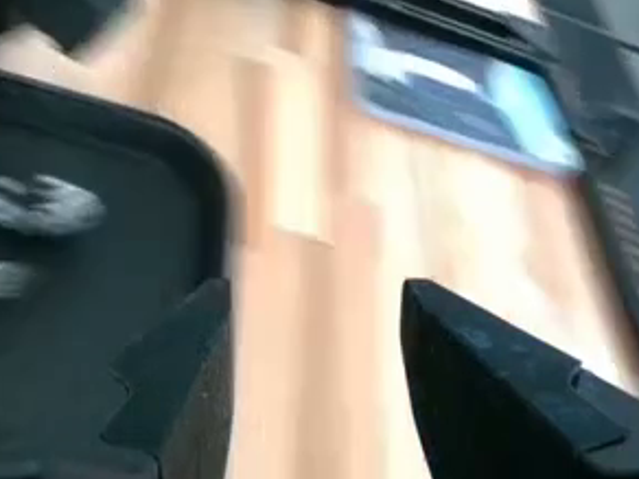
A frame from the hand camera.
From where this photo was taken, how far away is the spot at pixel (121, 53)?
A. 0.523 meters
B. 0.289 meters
A.

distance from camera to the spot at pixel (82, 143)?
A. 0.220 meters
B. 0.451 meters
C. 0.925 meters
B.

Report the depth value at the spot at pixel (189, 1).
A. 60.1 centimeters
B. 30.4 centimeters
A.

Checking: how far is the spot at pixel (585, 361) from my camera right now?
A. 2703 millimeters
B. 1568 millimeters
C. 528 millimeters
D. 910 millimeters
C.

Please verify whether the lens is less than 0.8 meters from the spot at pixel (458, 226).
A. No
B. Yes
B.

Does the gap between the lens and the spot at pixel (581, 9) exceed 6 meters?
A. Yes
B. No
B.

